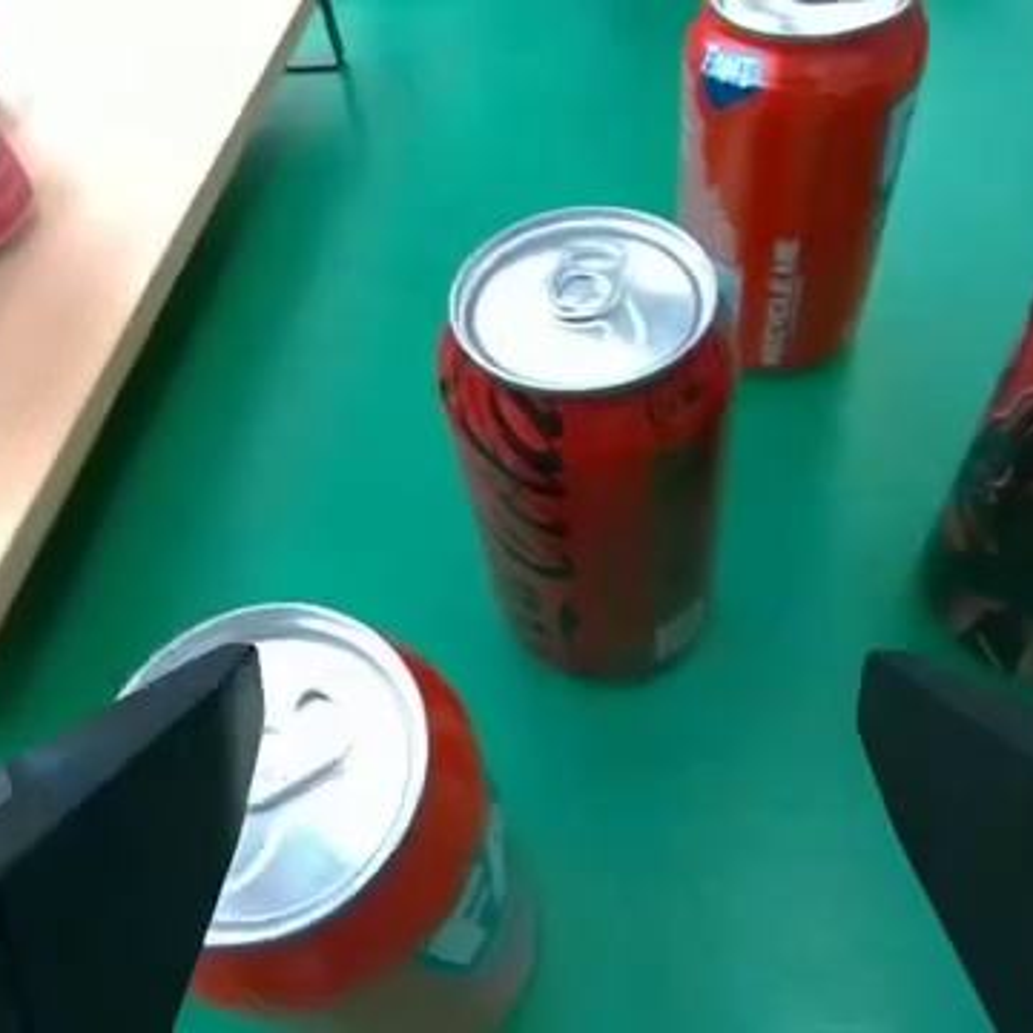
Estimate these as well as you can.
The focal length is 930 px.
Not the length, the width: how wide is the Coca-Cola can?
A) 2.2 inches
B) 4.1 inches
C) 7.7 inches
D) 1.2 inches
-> A
